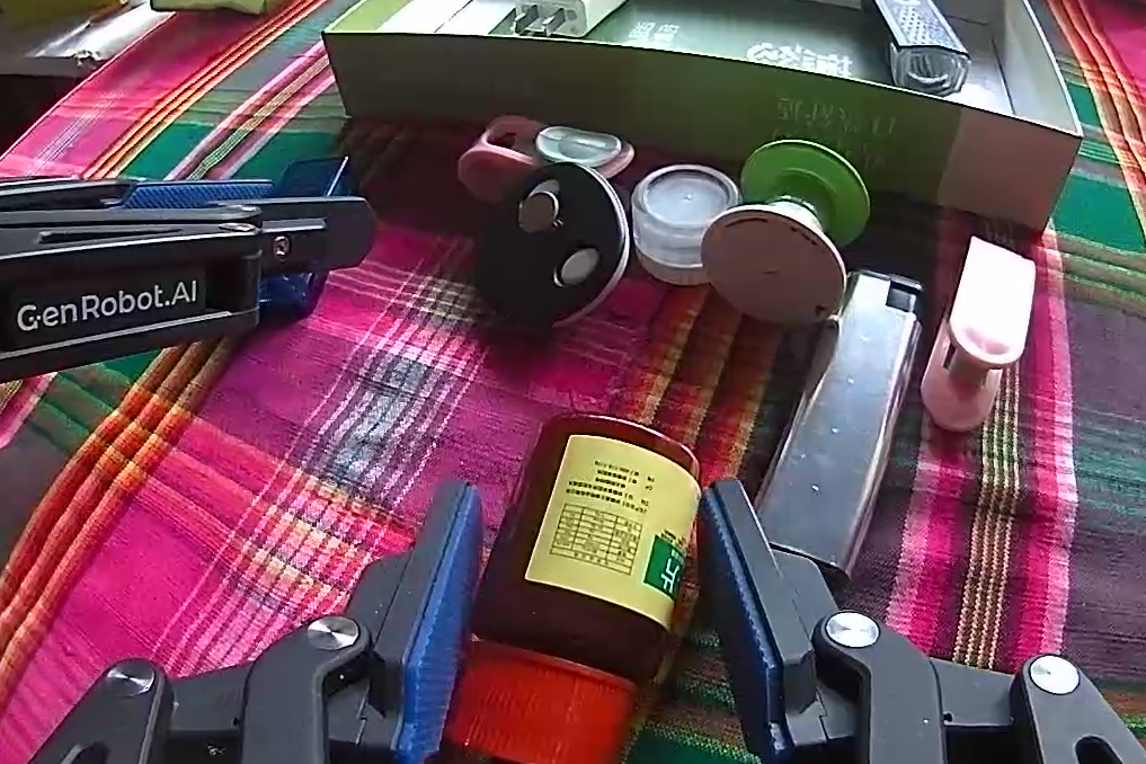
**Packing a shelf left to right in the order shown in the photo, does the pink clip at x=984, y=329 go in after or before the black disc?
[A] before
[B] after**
B

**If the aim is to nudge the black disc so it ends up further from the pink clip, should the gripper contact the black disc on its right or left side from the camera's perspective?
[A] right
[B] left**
A

